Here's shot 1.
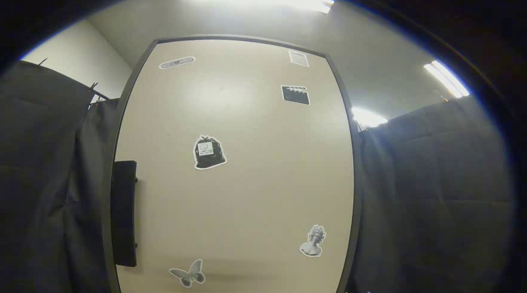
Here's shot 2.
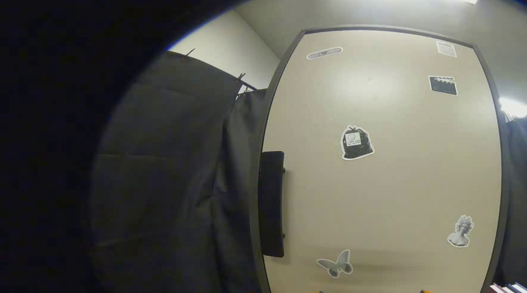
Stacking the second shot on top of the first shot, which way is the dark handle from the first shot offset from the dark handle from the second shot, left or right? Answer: Left
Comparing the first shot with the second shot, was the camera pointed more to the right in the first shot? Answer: Yes
